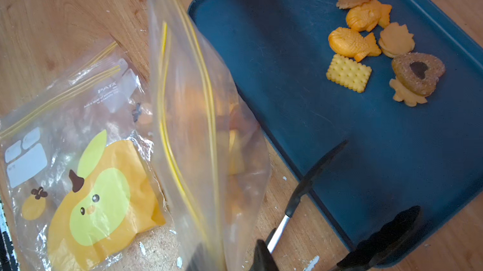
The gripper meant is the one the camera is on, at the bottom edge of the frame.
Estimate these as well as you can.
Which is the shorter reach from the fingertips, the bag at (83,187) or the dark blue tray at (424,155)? the bag
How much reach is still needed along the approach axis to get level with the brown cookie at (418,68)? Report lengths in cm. about 18.7 centimetres
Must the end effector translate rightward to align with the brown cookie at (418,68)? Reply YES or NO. YES
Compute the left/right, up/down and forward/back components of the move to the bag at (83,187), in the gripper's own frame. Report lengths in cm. 15.9 centimetres left, then 6.5 centimetres down, then 11.5 centimetres forward
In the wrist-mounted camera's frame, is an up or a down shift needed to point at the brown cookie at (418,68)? up
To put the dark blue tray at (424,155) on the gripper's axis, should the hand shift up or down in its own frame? down
